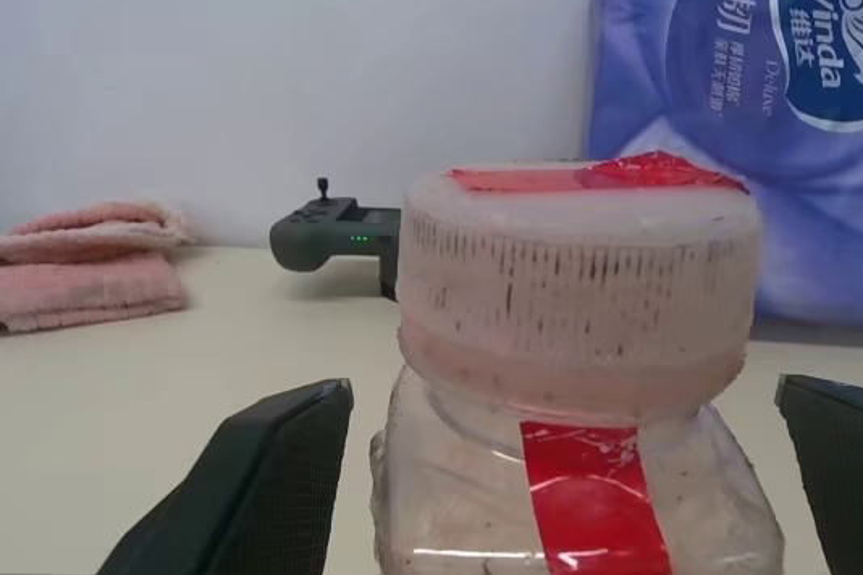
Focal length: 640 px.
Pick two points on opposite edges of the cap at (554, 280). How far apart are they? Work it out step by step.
Actual size ≈ 3.8 cm
Endpoints: (400, 271), (752, 292)
Size in the image = √((752 - 400)² + (292 - 271)²) = 353 px
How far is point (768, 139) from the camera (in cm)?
39.7
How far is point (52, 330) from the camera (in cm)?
39.2
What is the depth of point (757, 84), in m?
0.40
